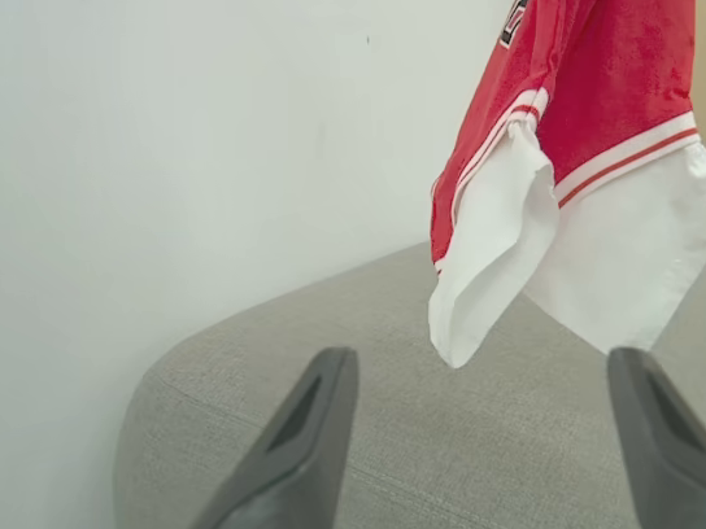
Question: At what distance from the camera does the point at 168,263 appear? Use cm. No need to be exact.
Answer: 62 cm

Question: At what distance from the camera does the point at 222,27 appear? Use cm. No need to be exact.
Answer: 59 cm

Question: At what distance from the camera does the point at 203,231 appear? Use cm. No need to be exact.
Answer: 64 cm

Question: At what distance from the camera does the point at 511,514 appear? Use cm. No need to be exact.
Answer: 37 cm

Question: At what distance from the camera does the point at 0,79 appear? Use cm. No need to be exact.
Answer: 48 cm

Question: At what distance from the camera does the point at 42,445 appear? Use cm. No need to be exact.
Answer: 58 cm

